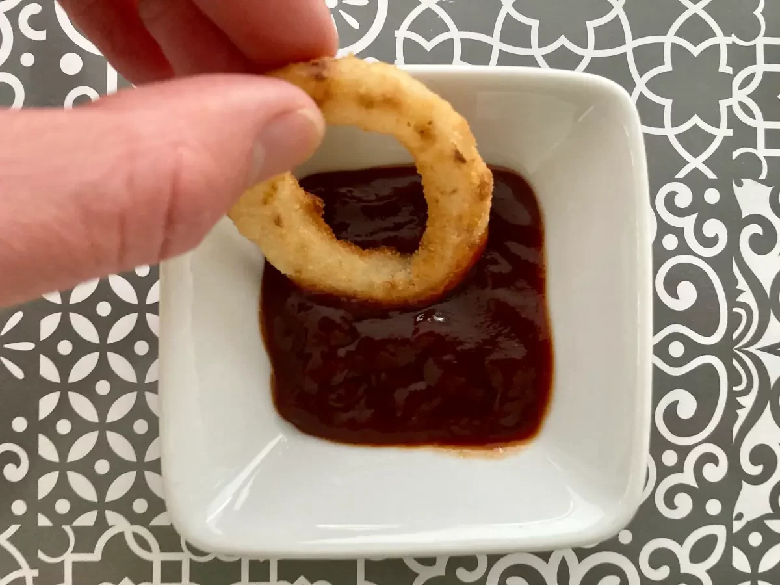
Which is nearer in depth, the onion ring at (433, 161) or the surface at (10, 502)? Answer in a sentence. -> Of the onion ring at (433, 161) and the surface at (10, 502), nearest the camera position is the onion ring at (433, 161).
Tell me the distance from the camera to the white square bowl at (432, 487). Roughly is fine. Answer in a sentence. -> The white square bowl at (432, 487) is at a depth of 20 cm.
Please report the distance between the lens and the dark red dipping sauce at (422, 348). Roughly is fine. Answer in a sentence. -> The estimated depth of the dark red dipping sauce at (422, 348) from the camera is 21 cm.
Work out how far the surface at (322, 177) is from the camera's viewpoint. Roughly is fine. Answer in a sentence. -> The range from the camera to the surface at (322, 177) is 21 cm.
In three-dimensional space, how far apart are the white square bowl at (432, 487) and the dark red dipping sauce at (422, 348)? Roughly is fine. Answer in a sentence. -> distance from the white square bowl at (432, 487) to the dark red dipping sauce at (422, 348) is roughly 3 cm
